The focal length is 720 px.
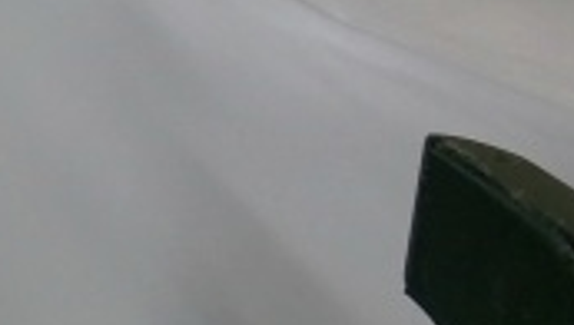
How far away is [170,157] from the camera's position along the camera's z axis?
0.194 meters

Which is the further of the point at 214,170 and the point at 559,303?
the point at 214,170

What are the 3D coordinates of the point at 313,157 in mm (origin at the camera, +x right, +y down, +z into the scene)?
(6, -1, 192)

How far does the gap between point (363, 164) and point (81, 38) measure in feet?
0.315

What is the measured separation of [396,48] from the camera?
0.210 m

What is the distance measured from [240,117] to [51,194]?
2.20 inches

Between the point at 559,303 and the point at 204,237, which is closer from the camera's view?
the point at 559,303

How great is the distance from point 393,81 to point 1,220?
0.368 ft

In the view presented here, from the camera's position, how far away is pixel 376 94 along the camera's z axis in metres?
0.202

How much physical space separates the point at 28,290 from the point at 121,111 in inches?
2.30

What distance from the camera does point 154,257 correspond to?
178 millimetres

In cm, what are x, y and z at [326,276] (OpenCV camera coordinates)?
(0.8, 2.7, 17.5)

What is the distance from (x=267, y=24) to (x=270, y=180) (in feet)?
0.178

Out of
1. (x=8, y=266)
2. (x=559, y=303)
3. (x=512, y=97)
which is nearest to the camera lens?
(x=559, y=303)

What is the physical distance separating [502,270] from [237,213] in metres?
0.103

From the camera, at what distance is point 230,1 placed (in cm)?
22.5

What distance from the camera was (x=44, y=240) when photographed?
181mm

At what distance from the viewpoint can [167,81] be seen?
209mm

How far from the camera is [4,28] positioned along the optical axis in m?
0.224

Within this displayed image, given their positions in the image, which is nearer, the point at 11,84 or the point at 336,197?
the point at 336,197

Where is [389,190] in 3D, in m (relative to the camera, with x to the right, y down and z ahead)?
(0.024, 0.007, 0.186)

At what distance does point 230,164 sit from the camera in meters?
0.192

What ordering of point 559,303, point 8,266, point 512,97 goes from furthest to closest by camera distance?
point 512,97
point 8,266
point 559,303
